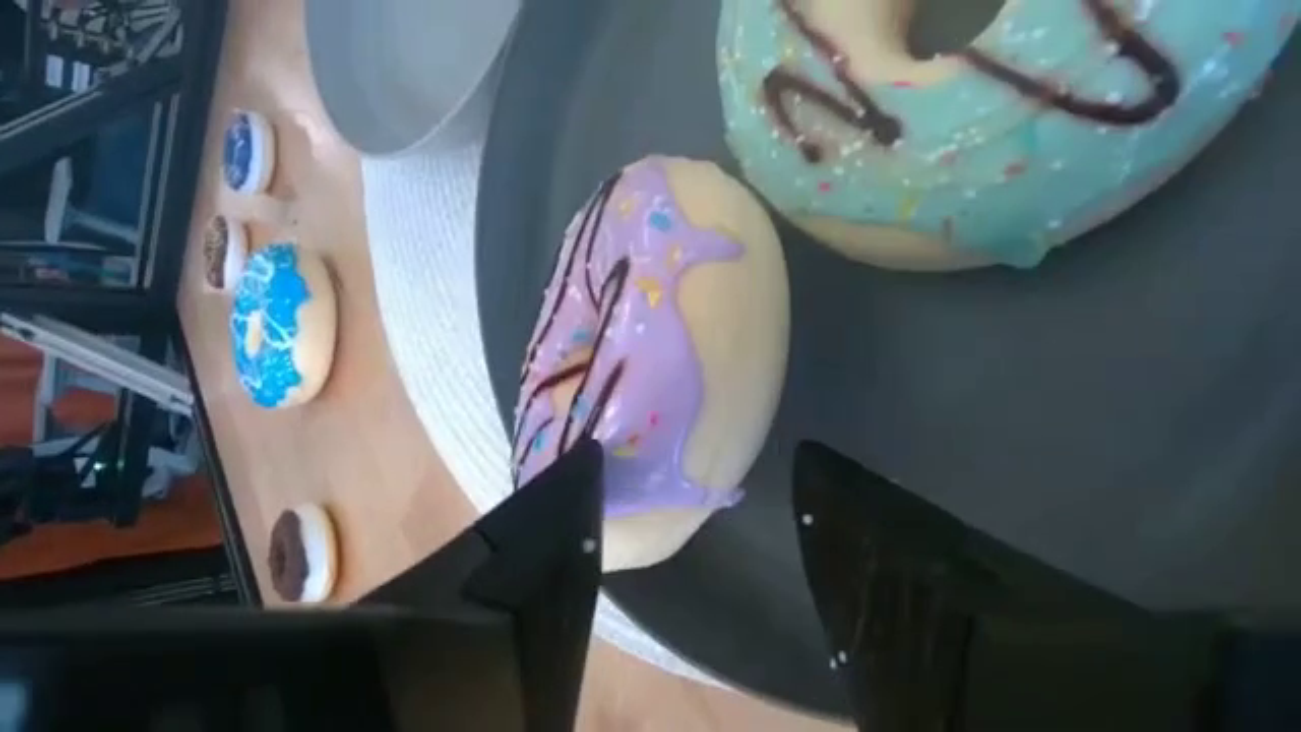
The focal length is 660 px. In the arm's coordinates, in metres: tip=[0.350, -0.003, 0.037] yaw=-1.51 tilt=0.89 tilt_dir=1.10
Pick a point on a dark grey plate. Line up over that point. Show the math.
Dark grey plate: at (1068, 395)
Going straight down, the gripper lands at: (711, 480)
Offset right in the picture ≈ 0.043 m
Offset up in the picture ≈ 0.014 m
Picture right, in the arm's axes = (cos(yaw), sin(yaw)) = (cos(-1.51), sin(-1.51)) = (0.061, -0.998)
Picture up, in the arm's axes = (-sin(yaw), cos(yaw)) = (0.998, 0.061)
Move = offset right × picture right + offset up × picture up = 0.043 × (0.061, -0.998) + 0.014 × (0.998, 0.061) = (0.017, -0.042) m
New position = tip + move = (0.350, -0.003) + (0.017, -0.042) = (0.367, -0.045) m
Length of the move = √(0.017² + (-0.042)²) = 0.045 m
Lined up already (within 0.02 m)? 0.045 ≥ 0.02, so no
